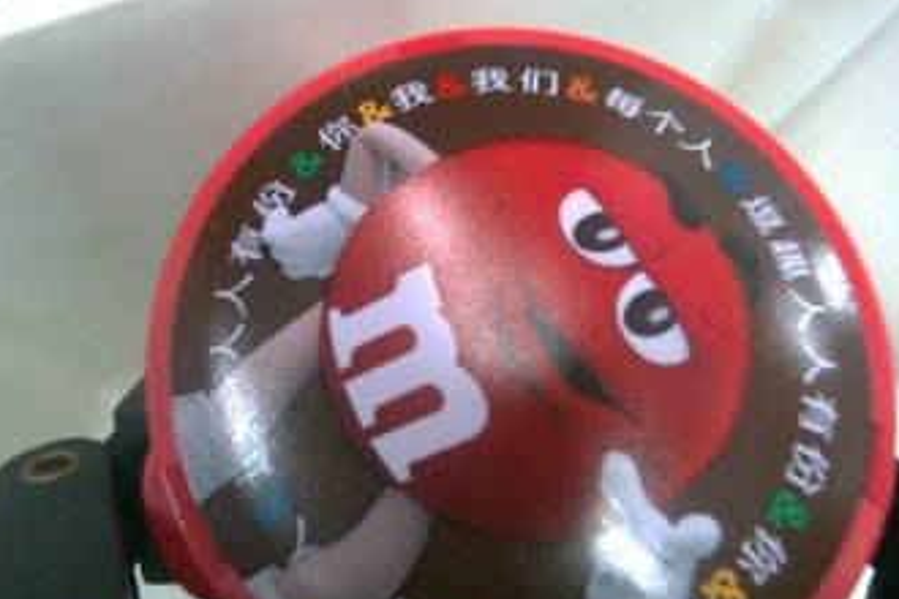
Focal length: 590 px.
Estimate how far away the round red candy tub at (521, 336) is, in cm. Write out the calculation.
Actual size ≈ 5.8 cm
Edges: (151, 329), (881, 329)
Apparent size = 881 - 151 = 730 px
Distance from the camera = focal length · actual size / apparent size = 590 · 5.8 / 730 = 4.7 cm
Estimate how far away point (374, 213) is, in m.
0.05
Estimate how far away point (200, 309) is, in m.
0.05
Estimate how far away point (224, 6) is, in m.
0.06
